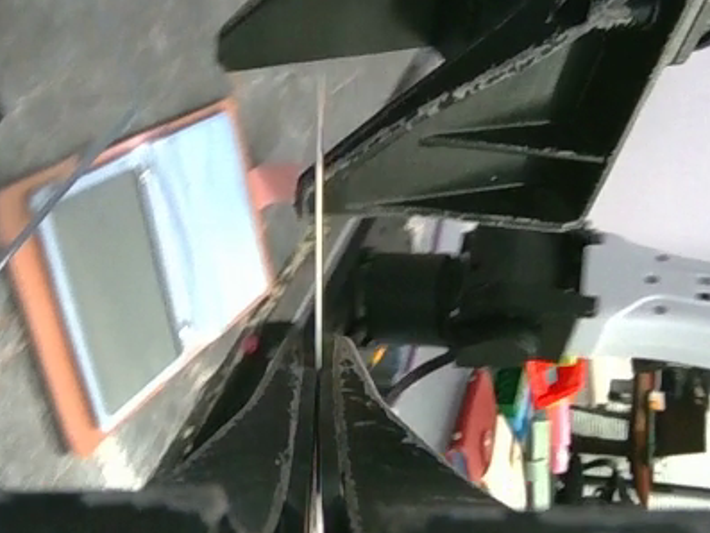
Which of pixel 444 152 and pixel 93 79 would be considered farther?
pixel 93 79

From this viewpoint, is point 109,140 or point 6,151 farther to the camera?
point 109,140

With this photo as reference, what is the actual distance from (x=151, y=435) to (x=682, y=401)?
3825 millimetres

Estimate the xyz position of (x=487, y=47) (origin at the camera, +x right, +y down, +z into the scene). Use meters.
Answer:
(0.031, -0.052, 0.184)

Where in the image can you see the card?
(319, 235)

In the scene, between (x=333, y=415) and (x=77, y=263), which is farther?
(x=77, y=263)

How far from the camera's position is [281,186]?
0.436 m

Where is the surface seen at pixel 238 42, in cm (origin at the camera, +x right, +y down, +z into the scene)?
(-3.7, -7.1, 24.2)

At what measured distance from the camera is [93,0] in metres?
0.299

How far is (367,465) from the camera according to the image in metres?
0.085

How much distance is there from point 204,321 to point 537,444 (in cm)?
61.2

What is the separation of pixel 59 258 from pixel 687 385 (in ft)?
12.892

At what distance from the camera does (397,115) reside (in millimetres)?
189

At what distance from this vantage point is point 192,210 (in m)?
0.357

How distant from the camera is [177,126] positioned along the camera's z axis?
1.142ft

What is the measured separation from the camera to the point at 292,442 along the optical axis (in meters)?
0.092

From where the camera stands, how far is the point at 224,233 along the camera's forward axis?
38.2 cm

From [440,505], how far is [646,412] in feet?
12.439
